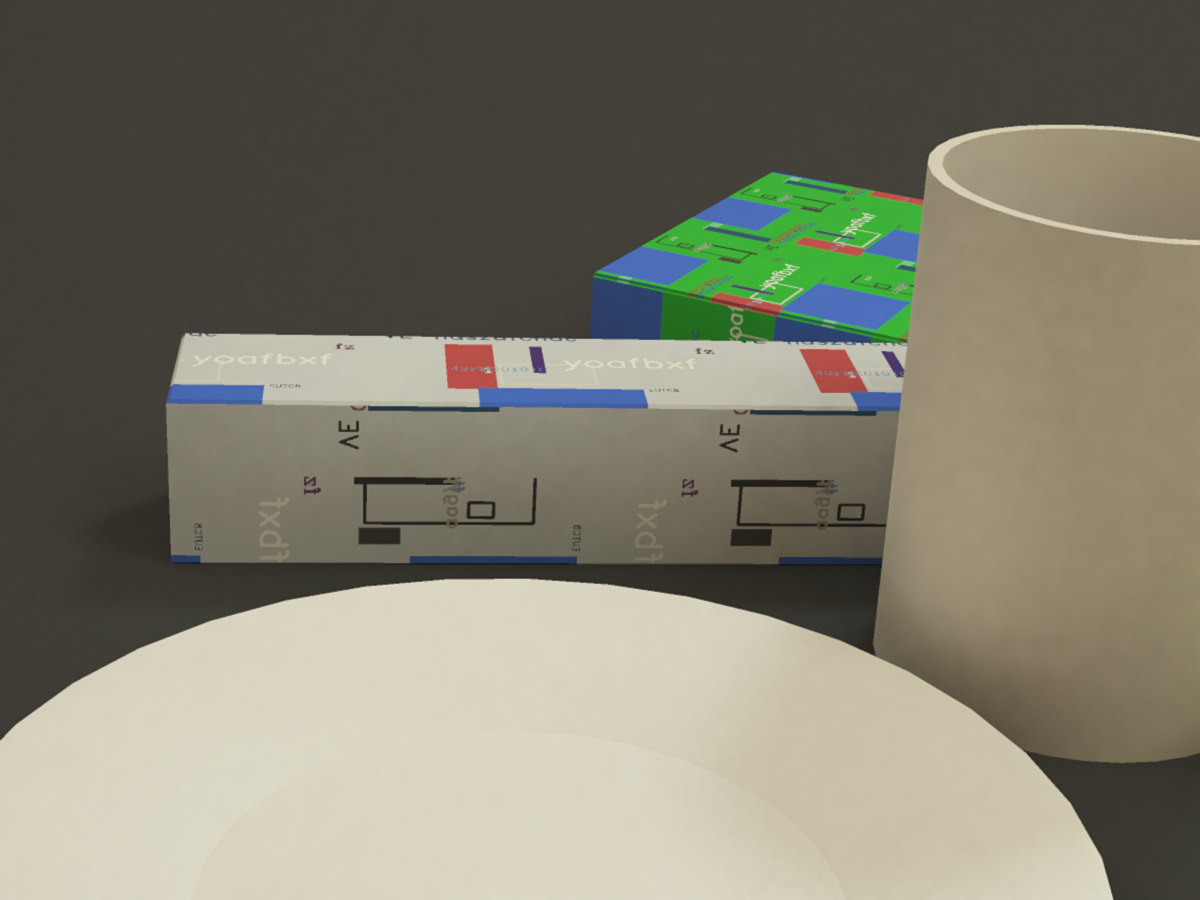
<question>Give me the depth of the spot at pixel 814,125. Answer in centimeters.</question>
<answer>approximately 91.0 cm</answer>
<question>Give me the depth of the box at 530,450. Answer in centimeters.</question>
<answer>approximately 50.1 cm</answer>
<question>Give me the depth of the spot at pixel 1059,687. Answer in centimeters.</question>
<answer>approximately 43.8 cm</answer>
<question>Give me the depth of the spot at pixel 746,220. Answer in centimeters.</question>
<answer>approximately 67.9 cm</answer>
